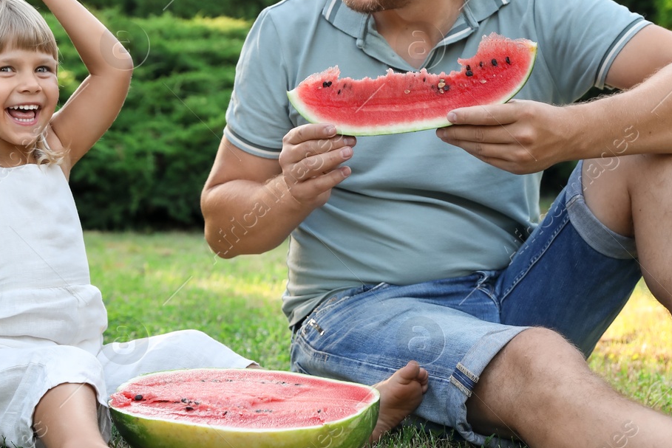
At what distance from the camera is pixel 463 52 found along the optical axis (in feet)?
9.94

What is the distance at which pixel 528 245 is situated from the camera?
113 inches

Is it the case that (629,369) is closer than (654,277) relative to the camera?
No

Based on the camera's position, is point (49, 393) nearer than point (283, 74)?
Yes

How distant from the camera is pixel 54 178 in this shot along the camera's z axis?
112 inches

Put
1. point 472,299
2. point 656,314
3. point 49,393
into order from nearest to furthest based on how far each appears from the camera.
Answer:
1. point 49,393
2. point 472,299
3. point 656,314

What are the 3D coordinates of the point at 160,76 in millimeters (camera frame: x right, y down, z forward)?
(-1749, -1477, 9592)

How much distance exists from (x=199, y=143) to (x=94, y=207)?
3.81 ft

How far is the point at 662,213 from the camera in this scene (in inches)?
98.8

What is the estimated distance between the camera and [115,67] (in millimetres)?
2906

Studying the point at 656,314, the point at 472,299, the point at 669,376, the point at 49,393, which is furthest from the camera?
the point at 656,314

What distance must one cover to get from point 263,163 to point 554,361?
1106 mm

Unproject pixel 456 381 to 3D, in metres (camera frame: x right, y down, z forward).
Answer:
(0.30, 0.40, 2.49)

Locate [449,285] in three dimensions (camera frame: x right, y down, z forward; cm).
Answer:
(33, 18, 290)

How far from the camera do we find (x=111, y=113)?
117 inches

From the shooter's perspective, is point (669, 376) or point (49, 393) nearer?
point (49, 393)

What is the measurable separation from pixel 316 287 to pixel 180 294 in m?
2.45

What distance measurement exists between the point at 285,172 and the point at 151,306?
2.47 m

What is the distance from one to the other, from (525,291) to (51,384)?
1.34 metres

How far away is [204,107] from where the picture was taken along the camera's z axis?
8918mm

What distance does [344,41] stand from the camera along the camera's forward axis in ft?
10.0

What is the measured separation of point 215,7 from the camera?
40.7 feet

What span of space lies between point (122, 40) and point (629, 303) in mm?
5743
